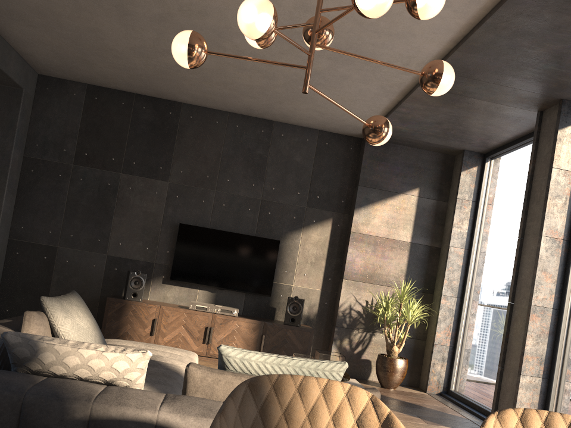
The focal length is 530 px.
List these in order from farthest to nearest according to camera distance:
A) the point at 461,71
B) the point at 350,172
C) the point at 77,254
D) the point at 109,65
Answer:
the point at 350,172, the point at 77,254, the point at 109,65, the point at 461,71

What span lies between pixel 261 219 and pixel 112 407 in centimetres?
508

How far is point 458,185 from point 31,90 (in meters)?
5.28

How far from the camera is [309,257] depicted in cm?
672

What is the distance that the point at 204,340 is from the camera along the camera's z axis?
596 centimetres

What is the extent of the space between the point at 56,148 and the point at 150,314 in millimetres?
2383

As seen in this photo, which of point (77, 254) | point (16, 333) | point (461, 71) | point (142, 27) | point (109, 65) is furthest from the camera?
point (77, 254)

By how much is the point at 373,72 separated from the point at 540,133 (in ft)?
5.39

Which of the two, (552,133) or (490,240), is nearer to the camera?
(552,133)

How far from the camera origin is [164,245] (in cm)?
655

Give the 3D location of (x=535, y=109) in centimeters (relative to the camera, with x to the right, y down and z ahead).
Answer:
(231, -96, 497)

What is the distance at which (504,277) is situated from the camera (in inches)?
218

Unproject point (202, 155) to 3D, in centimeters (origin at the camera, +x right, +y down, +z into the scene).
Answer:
(-105, -73, 672)

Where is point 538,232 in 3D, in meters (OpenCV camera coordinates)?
(2.22, 0.16, 4.61)

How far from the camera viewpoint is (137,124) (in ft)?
21.9

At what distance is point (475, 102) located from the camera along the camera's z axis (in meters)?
5.06

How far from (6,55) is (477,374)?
6112 millimetres

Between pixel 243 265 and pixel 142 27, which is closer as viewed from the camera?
pixel 142 27

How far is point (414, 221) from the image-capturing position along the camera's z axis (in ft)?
22.0

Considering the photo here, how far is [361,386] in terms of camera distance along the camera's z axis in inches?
164

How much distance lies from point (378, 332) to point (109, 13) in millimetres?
4545

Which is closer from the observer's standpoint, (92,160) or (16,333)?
(16,333)

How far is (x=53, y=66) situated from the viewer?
246 inches
